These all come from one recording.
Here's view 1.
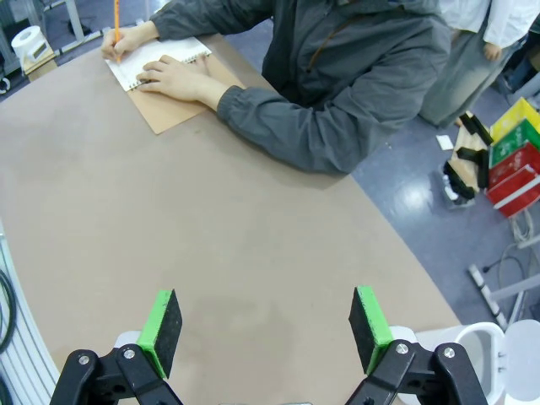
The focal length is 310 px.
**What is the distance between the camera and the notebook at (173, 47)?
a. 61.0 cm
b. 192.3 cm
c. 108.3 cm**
a.

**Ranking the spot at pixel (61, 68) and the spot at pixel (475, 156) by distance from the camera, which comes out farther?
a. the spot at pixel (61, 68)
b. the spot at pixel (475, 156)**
b.

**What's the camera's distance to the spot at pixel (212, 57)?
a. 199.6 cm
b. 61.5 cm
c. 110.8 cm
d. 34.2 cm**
b.

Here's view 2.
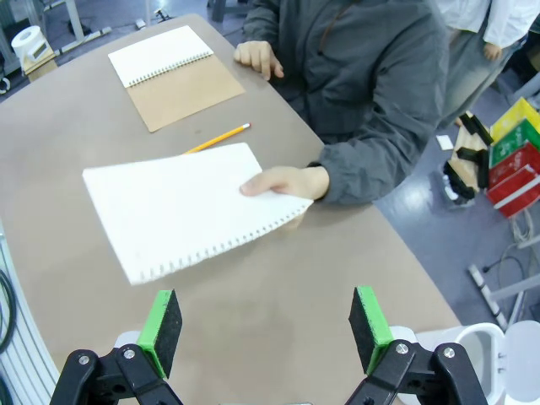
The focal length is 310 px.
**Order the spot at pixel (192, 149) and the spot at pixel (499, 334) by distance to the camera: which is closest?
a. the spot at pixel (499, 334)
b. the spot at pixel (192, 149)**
a.

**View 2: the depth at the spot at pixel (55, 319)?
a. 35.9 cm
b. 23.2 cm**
a.

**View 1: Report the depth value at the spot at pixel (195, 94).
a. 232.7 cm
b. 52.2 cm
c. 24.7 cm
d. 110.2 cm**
b.

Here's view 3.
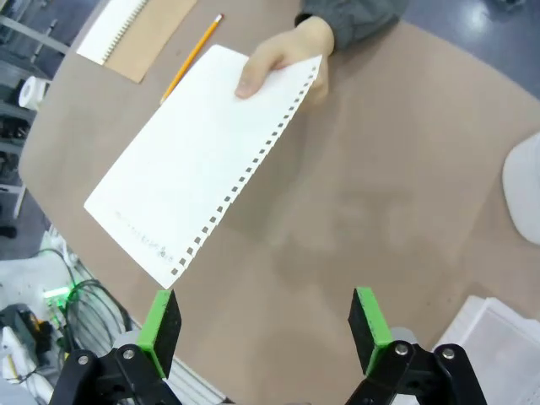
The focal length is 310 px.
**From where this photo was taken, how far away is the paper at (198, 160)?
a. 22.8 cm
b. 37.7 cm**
a.

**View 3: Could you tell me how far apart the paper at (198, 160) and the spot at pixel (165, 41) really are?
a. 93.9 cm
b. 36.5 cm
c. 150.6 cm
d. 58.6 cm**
b.

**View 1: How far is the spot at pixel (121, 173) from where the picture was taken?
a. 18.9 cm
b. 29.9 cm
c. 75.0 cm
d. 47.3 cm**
d.

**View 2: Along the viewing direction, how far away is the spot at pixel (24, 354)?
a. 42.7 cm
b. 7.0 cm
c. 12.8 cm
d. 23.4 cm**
a.

